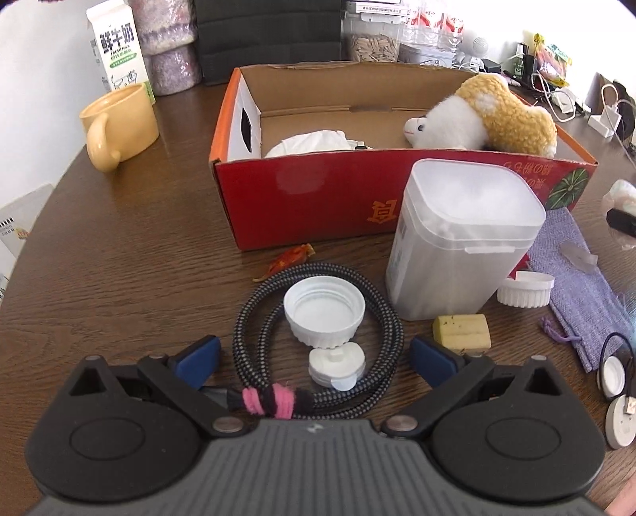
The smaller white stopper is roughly 2.7 centimeters across.
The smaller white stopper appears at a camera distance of 13.4 centimeters.
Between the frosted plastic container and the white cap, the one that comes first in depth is the frosted plastic container.
